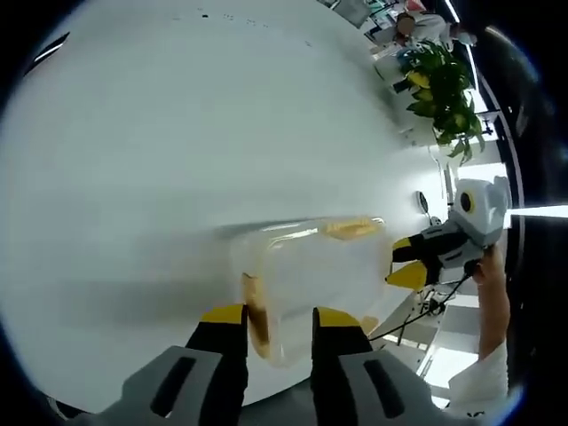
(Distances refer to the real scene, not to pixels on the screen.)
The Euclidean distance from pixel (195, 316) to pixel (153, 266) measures 6 cm.
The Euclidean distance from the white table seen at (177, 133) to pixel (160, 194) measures 6 cm.
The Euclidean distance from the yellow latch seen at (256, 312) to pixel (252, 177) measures 12 cm.
